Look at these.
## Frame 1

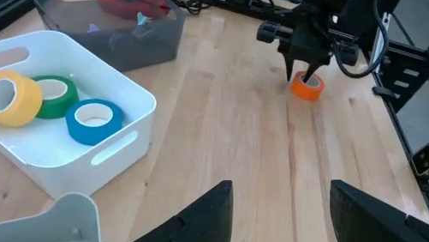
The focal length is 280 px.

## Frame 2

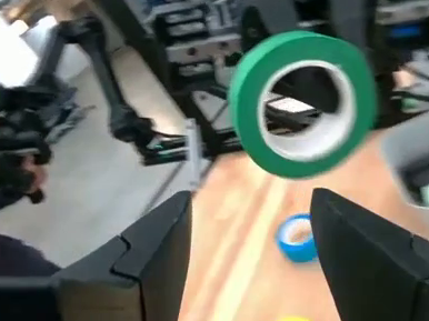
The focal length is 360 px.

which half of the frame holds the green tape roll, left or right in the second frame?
right
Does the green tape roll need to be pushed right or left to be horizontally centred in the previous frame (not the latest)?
right
